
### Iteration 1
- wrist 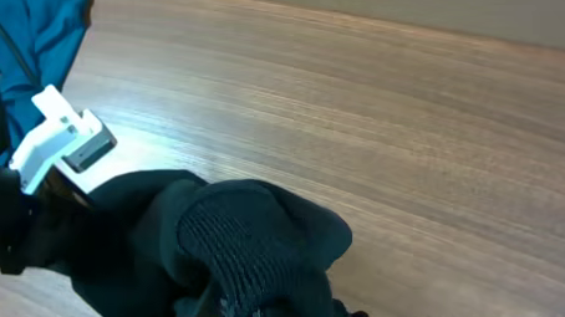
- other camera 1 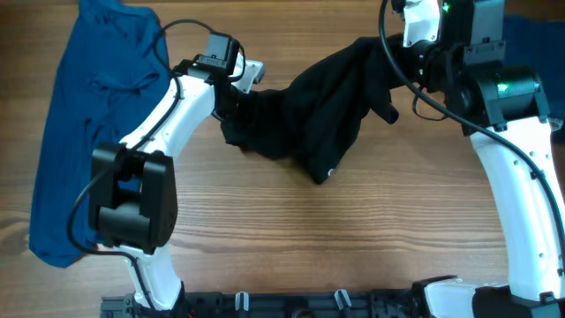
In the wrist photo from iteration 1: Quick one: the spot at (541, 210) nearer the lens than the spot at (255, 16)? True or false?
true

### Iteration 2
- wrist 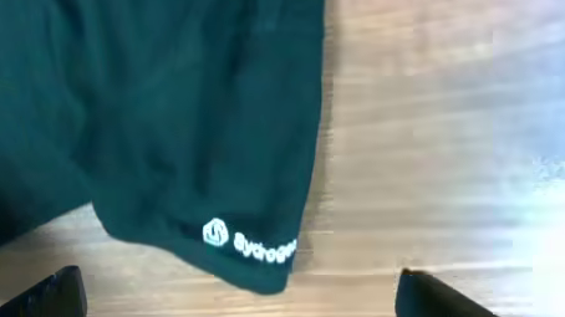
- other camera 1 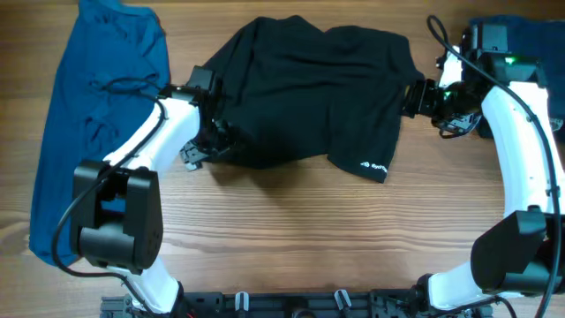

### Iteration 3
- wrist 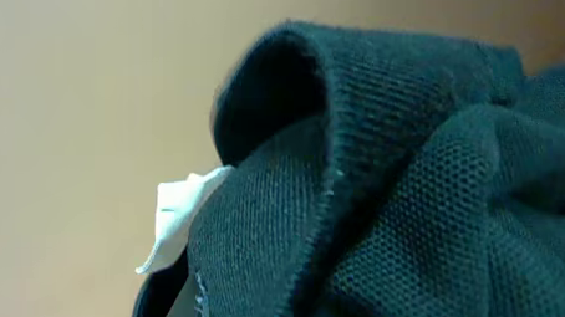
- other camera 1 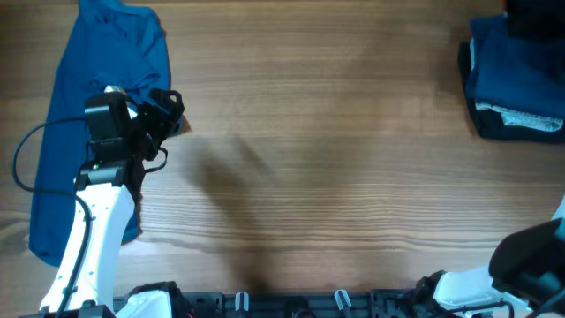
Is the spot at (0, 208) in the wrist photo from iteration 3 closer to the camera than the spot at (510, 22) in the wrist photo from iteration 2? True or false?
false
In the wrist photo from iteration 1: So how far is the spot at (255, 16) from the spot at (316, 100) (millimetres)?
159
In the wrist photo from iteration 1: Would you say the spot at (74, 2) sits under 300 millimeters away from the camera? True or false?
false
